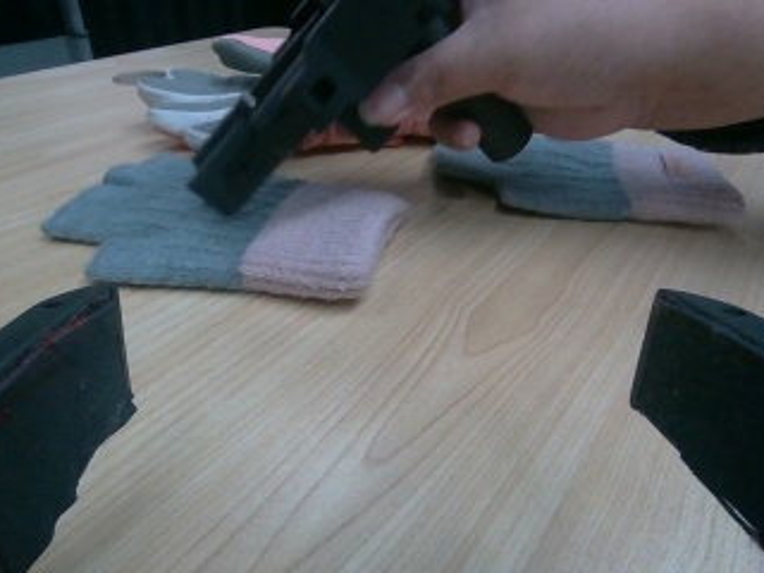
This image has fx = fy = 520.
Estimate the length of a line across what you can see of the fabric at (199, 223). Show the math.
Actual size ≈ 15.6 cm
Edge pixels: (57, 212), (388, 238)
Size in the image = √((388 - 57)² + (238 - 212)²) = 332 px
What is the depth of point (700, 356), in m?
0.076
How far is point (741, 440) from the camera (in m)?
0.070
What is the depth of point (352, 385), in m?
0.173
